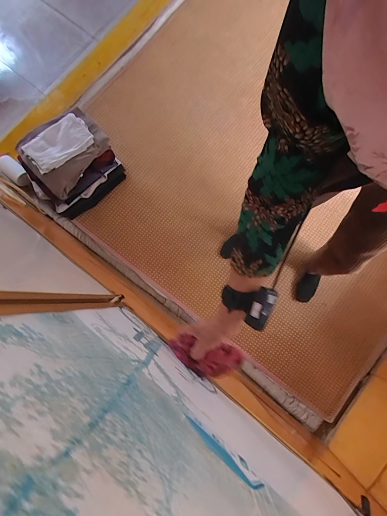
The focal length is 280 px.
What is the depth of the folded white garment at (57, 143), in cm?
112.3
